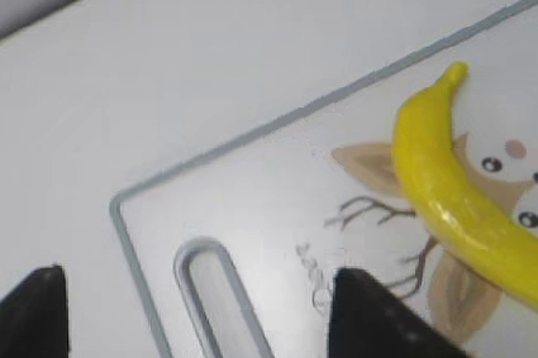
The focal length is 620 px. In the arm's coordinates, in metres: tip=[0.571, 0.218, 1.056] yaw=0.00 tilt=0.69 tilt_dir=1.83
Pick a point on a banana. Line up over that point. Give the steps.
Banana: pixel (467, 205)
Where the gripper would land: (286, 335)
Gap right in the picture ≈ 0.106 m
Gap up in the picture ≈ 0.070 m
Picture right, in the arm's axes = (cos(yaw), sin(yaw)) = (cos(0.00), sin(0.00)) = (1.000, 0.000)
Picture up, in the arm's axes = (-sin(yaw), cos(yaw)) = (0.000, 1.000)
Move = gap right × picture right + gap up × picture up = 0.106 × (1.000, 0.000) + 0.070 × (0.000, 1.000) = (0.106, 0.070) m
New position = tip + move = (0.571, 0.218) + (0.106, 0.070) = (0.677, 0.288) m
Distance to move = √(0.106² + 0.070²) = 0.127 m
Lined up already (within 0.02 m)? 0.127 ≥ 0.02, so no
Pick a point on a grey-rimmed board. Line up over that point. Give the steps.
Grey-rimmed board: pixel (285, 195)
Where the gripper would land: (286, 335)
Gap right in the picture ≈ 0.004 m
Gap up in the picture ≈ 0.089 m
Picture right, in the arm's axes = (cos(yaw), sin(yaw)) = (cos(0.00), sin(0.00)) = (1.000, 0.000)
Picture up, in the arm's axes = (-sin(yaw), cos(yaw)) = (0.000, 1.000)
Move = gap right × picture right + gap up × picture up = 0.004 × (1.000, 0.000) + 0.089 × (0.000, 1.000) = (0.004, 0.089) m
New position = tip + move = (0.571, 0.218) + (0.004, 0.089) = (0.575, 0.307) m
Distance to move = √(0.004² + 0.089²) = 0.089 m
Lined up already (within 0.02 m)? 0.089 ≥ 0.02, so no
